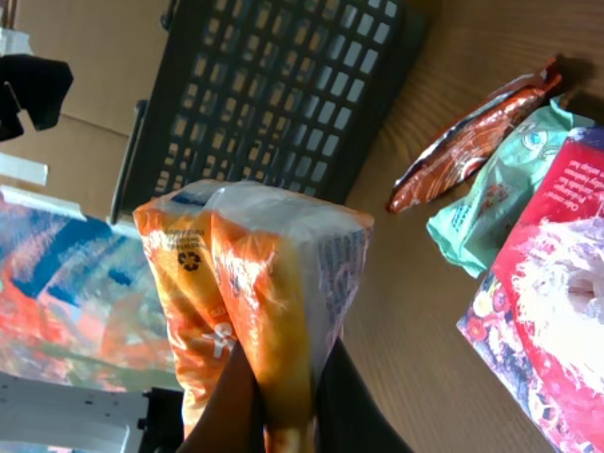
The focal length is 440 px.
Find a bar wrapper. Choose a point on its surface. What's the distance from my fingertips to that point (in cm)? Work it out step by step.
Where the fingertips would meet: pixel (277, 369), depth ≈ 9.5 cm
Bar wrapper: pixel (456, 154), depth ≈ 33.7 cm
Forward = object depth − fingertip depth = 33.7 − 9.5 = 24.2 cm
Right of the fingertips ≈ 13.9 cm
Down from the fingertips ≈ -7.9 cm
Straight-line distance = √(forward² + right² + down²) = √(24.2² + 13.9² + (-7.9)²) = 29.0 cm
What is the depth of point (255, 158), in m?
0.528
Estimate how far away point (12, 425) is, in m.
0.453
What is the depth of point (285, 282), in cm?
6.5
